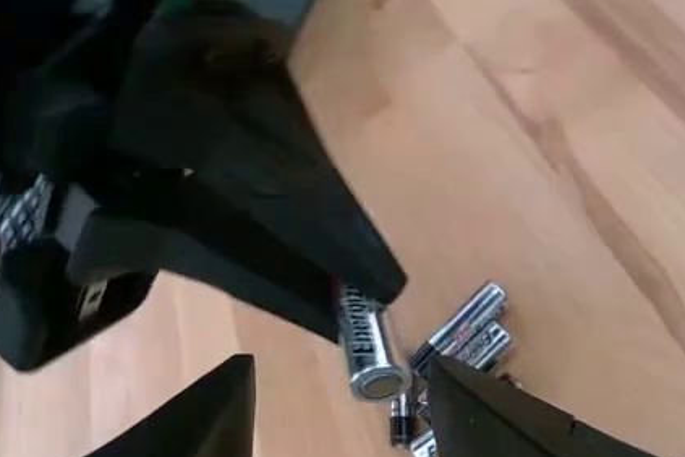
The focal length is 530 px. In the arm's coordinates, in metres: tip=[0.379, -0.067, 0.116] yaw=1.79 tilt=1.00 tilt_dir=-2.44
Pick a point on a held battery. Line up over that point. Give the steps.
Held battery: pixel (368, 347)
Going straight down, the gripper lands at: (375, 386)
Gap right in the picture ≈ -0.001 m
Gap up in the picture ≈ 0.009 m
Picture right, in the arm's axes = (cos(yaw), sin(yaw)) = (cos(1.79), sin(1.79)) = (-0.217, 0.976)
Picture up, in the arm's axes = (-sin(yaw), cos(yaw)) = (-0.976, -0.217)
Move = gap right * picture right + gap up * picture up = -0.001 * (-0.217, 0.976) + 0.009 * (-0.976, -0.217) = (-0.009, -0.003) m
New position = tip + move = (0.379, -0.067) + (-0.009, -0.003) = (0.370, -0.070) m
Distance to move = sqrt((-0.009)^2 + (-0.003)^2) = 0.009 m
Lined up already (within 0.02 m)? 0.009 < 0.02, so yes
